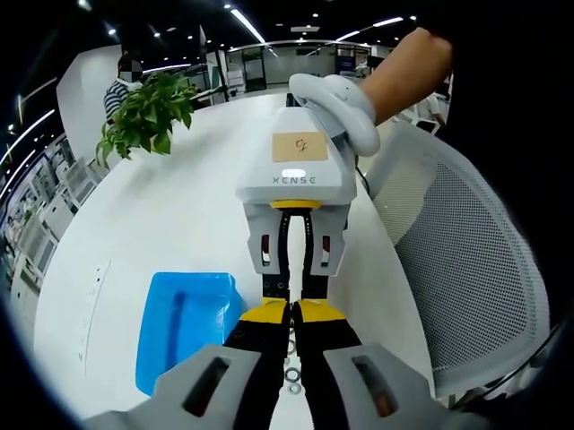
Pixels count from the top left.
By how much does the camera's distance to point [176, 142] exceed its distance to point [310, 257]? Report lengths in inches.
Something like 23.4 inches.
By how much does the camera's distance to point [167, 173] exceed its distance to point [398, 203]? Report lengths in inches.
Something like 7.9 inches.
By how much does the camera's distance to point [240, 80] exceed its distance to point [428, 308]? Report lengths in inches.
Something like 174.8 inches.
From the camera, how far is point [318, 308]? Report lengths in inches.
I'd say 3.7 inches.
